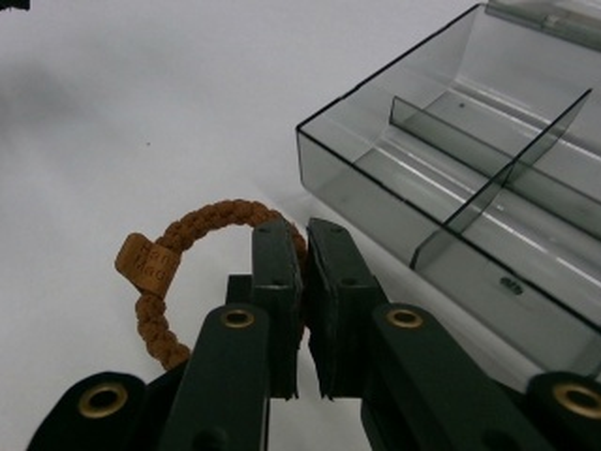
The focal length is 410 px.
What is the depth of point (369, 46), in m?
0.260
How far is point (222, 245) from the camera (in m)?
0.185
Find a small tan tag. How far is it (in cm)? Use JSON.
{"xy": [147, 264], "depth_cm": 9.6}
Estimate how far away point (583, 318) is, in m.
0.104
